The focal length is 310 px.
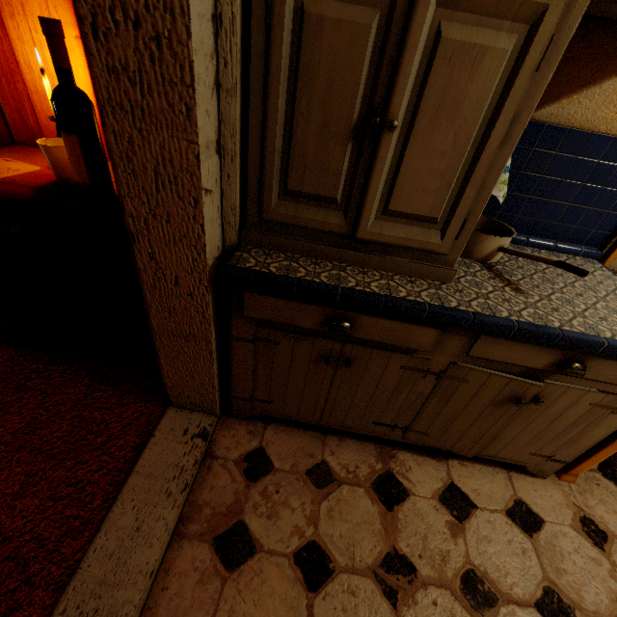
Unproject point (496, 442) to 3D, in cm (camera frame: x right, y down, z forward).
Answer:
(77, 54, 126)

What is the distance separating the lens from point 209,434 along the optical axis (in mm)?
1305

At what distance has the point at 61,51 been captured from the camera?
2.77ft

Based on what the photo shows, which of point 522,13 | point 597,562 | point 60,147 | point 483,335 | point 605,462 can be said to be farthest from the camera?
point 605,462

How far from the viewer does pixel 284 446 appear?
134 centimetres

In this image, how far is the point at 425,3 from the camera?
2.05 ft

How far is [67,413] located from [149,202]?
3.55 ft

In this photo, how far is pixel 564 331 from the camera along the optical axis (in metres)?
0.89

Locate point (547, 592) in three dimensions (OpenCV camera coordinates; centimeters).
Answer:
(83, 99, 107)

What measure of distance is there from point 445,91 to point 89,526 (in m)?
1.65

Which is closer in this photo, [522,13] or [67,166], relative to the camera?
[522,13]

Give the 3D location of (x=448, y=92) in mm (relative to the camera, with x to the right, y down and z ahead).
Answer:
(321, -496, 707)

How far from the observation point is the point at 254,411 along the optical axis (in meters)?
1.36

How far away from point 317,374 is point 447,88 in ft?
3.01

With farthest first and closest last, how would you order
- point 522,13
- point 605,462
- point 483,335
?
1. point 605,462
2. point 483,335
3. point 522,13

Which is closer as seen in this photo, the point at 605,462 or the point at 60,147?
the point at 60,147

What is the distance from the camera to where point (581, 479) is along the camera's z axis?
142 cm

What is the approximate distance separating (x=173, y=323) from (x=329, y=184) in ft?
2.24

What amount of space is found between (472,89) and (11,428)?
75.7 inches

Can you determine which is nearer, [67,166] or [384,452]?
[67,166]

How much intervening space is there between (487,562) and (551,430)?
537mm

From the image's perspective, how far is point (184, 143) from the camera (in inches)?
27.4

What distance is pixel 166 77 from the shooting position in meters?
0.62
